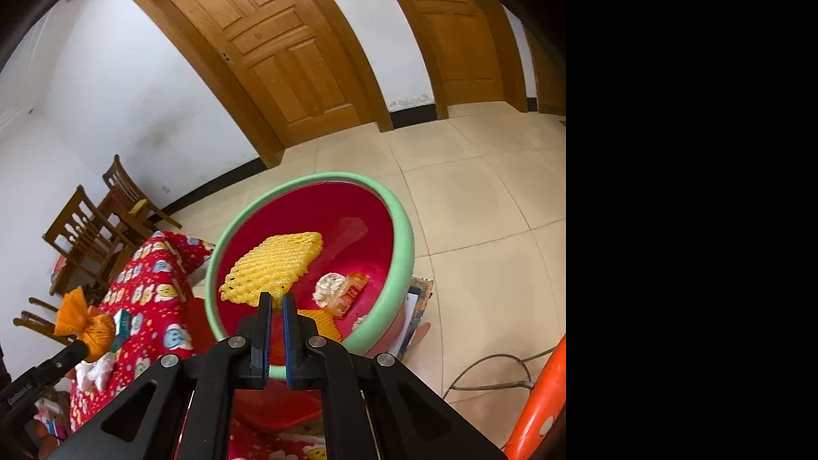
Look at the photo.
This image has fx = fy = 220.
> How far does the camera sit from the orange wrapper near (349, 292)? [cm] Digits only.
38.4
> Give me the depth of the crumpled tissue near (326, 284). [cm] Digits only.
40.7
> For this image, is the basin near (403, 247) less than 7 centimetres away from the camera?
No
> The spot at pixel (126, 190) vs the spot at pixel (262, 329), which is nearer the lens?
spot at pixel (262, 329)
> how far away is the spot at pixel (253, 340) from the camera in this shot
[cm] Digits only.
8.3
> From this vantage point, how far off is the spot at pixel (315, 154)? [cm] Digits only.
143.0
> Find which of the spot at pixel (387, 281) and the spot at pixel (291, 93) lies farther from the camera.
spot at pixel (291, 93)
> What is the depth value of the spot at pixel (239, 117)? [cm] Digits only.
130.5
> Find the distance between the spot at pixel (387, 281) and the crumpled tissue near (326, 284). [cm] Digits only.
27.7
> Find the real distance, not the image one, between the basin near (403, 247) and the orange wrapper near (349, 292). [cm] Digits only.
26.2
